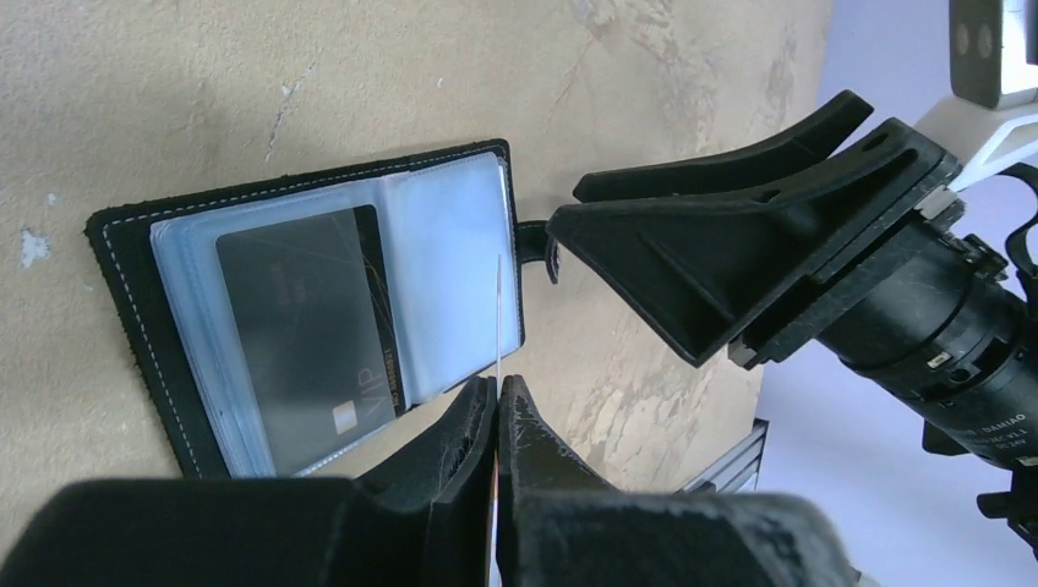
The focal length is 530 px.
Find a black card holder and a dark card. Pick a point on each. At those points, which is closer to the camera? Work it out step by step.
Black card holder: pixel (120, 225), depth ~ 13.2 cm
Dark card: pixel (304, 272), depth ~ 17.0 cm
Compare the depths: 13.2 < 17.0
Answer: black card holder
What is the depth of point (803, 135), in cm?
20.7
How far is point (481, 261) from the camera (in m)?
0.232
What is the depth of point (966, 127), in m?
0.169
